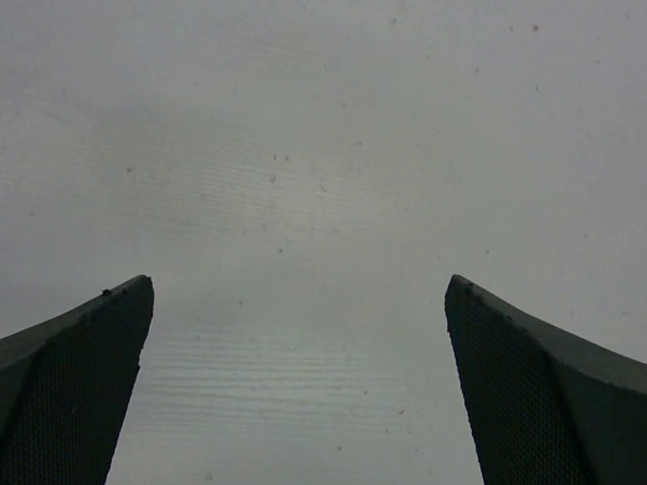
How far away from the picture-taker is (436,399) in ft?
1.159

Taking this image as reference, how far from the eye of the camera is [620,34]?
0.410 m

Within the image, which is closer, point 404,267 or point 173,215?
point 173,215

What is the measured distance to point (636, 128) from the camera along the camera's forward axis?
421 millimetres

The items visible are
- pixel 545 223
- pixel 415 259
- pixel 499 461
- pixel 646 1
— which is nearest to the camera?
pixel 499 461

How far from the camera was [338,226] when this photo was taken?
32.1 cm

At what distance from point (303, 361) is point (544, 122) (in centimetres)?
26.5

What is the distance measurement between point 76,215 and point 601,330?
0.411 m

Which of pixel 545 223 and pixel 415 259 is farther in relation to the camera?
pixel 545 223

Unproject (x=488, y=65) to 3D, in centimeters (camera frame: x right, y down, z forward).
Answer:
(12.5, -13.4, 36.1)

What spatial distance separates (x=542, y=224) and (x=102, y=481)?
14.10 inches

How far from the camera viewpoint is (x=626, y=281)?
0.421 m

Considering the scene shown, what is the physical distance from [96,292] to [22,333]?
18.7 centimetres

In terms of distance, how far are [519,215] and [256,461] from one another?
260mm

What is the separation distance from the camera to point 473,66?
35.6 centimetres

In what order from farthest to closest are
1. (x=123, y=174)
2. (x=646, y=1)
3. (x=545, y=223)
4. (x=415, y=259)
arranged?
(x=646, y=1) → (x=545, y=223) → (x=415, y=259) → (x=123, y=174)

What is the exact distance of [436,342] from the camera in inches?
13.83

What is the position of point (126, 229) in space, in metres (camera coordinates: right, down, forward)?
(-0.112, -0.008, 0.274)

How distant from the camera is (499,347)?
0.108m

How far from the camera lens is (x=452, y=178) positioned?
352mm

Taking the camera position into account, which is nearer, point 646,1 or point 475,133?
point 475,133

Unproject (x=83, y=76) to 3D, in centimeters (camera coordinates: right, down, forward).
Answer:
(-13.3, -9.2, 26.3)

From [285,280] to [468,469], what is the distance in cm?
20.5
